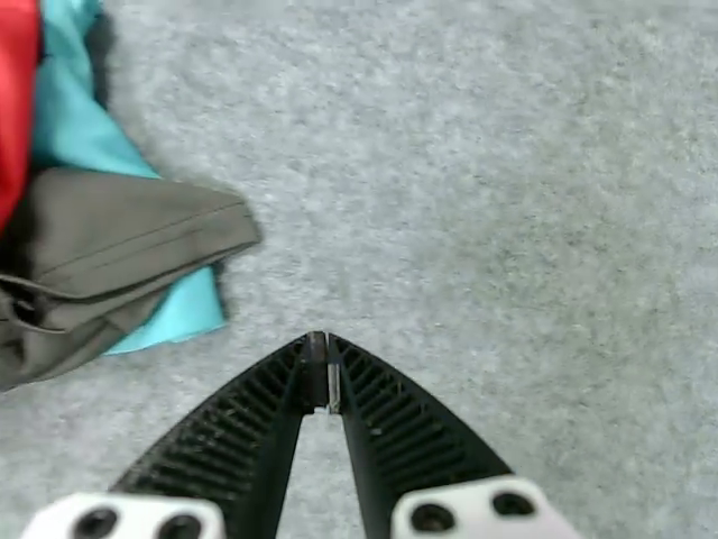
* **the point at (502, 475) distance from viewpoint (centimeters):** 8.2
* **the olive shirt at (113, 258) observed depth (centimeters):** 20.7
* **the olive shirt at (113, 258) ↔ the teal shirt at (79, 125) distance (centimeters):** 6.1
* **range the point at (715, 355) to the point at (445, 157) (centimeters):** 15.3
* **camera range to the teal shirt at (79, 125) (centimeters):** 21.8
* **the point at (581, 409) depth value (centimeters):** 23.0
